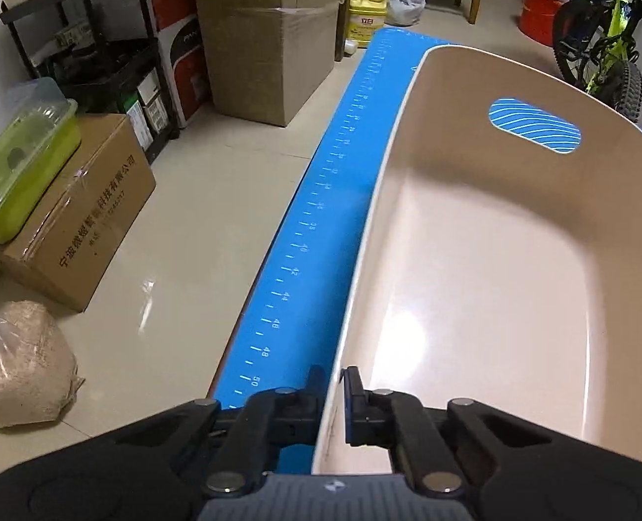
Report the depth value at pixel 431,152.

I'd estimate 287 mm.

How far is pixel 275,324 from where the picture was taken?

Somewhere near 234 mm.

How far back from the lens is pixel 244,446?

Maybe 70 mm.

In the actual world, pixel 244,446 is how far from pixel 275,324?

About 165 mm, straight-line.

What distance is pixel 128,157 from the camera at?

About 746 mm from the camera.

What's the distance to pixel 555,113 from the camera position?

Looks like 227 mm.

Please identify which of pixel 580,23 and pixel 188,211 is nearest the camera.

Pixel 188,211, by the look of it.

